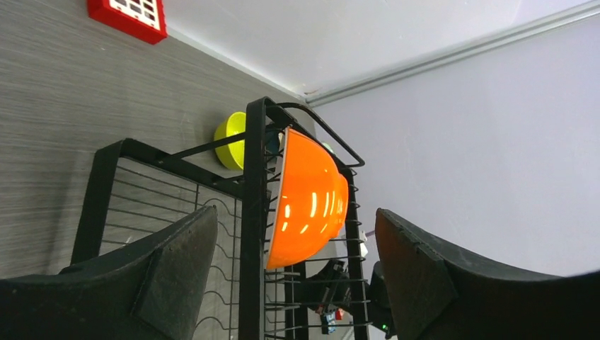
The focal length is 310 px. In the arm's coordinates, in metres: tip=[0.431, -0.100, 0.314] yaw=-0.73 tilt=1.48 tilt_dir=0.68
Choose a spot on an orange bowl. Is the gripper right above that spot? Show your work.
Orange bowl: at (311, 203)
Going straight down, the gripper lands at: (11, 270)
Gap right in the image ~ 0.058 m
Gap up in the image ~ 0.029 m
Image right, in the arm's axes = (cos(yaw), sin(yaw)) = (cos(-0.73), sin(-0.73)) = (0.745, -0.667)
Image up, in the arm's axes = (-sin(yaw), cos(yaw)) = (0.667, 0.745)
Move = gap right * image right + gap up * image up = 0.058 * (0.745, -0.667) + 0.029 * (0.667, 0.745) = (0.063, -0.017) m
Goal = tip + move = (0.431, -0.100) + (0.063, -0.017) = (0.494, -0.117) m
Length of the move = sqrt(0.063**2 + (-0.017)**2) = 0.065 m
Lined up (within 0.02 m)? 0.065 >= 0.02, so no
